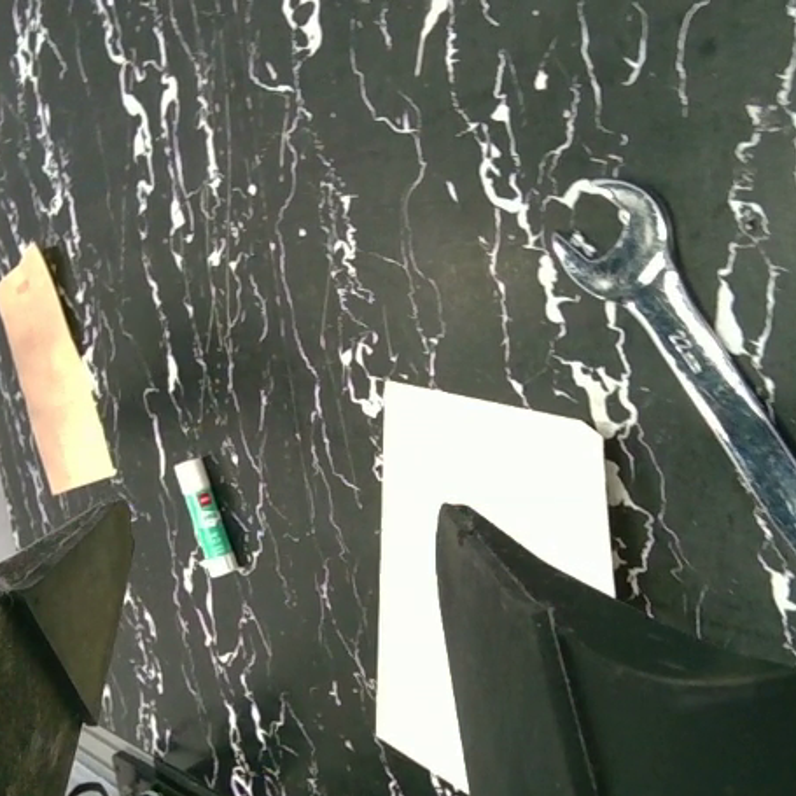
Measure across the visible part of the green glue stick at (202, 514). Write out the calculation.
Actual size: about 8.2 cm
Endpoints: (184, 462), (223, 574)
Size in pixels = sqrt((223 - 184)^2 + (574 - 462)^2) = 119 px
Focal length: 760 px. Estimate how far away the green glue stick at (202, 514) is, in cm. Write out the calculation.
Depth = focal length * actual size / size in pixels = 760 * 8.2 / 119 = 52.4 cm
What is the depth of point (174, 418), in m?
0.554
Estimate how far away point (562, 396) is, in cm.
32.6
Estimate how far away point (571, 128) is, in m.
0.300
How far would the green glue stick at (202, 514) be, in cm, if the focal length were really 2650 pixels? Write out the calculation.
Depth = focal length * actual size / size in pixels = 2650 * 8.2 / 119 = 182.6 cm
